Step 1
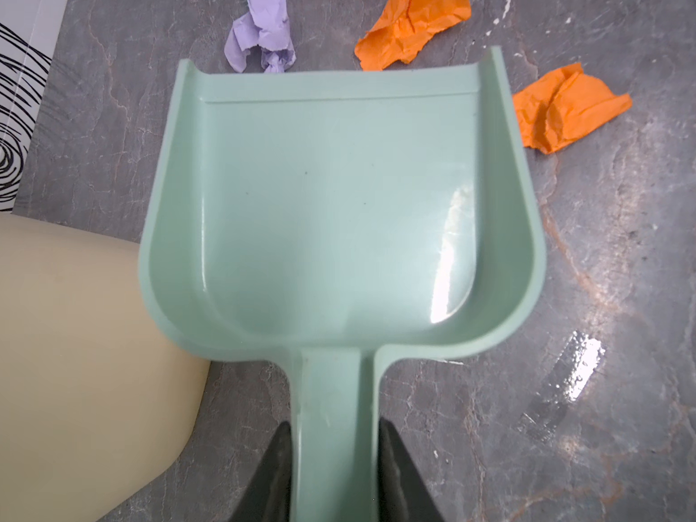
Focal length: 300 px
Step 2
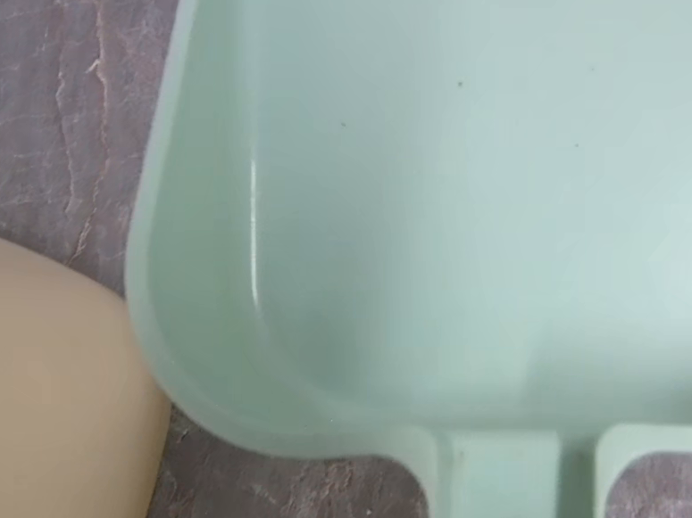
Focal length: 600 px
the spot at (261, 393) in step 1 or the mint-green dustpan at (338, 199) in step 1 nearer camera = The mint-green dustpan at (338, 199) in step 1.
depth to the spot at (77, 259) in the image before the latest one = 0.166 m.
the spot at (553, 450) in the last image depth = 0.086 m.
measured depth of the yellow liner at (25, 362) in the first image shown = 0.130 m.
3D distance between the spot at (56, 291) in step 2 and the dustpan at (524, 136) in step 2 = 0.178 m.
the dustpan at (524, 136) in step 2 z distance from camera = 0.128 m.
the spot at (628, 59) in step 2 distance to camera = 0.123 m.
